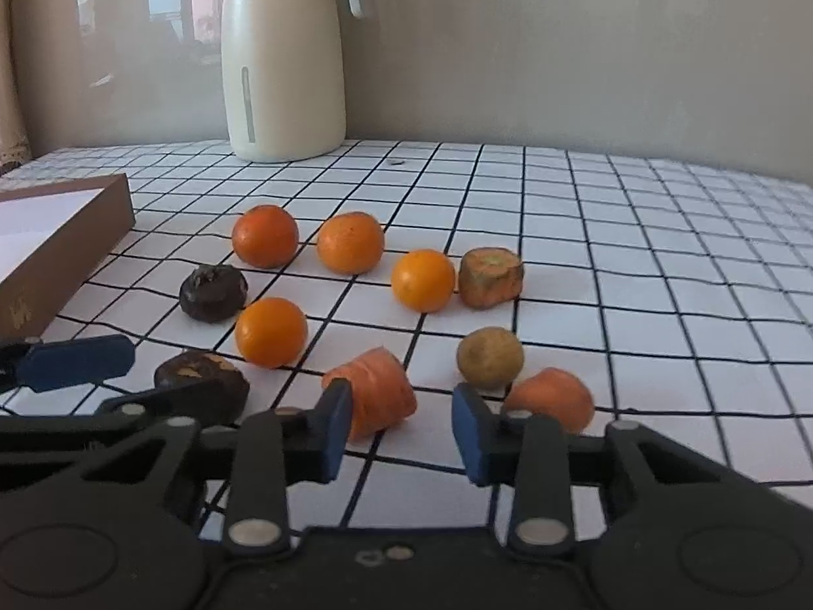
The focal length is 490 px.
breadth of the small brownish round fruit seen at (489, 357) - 29 millimetres.
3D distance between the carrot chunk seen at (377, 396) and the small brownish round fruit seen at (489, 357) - 51 millimetres.
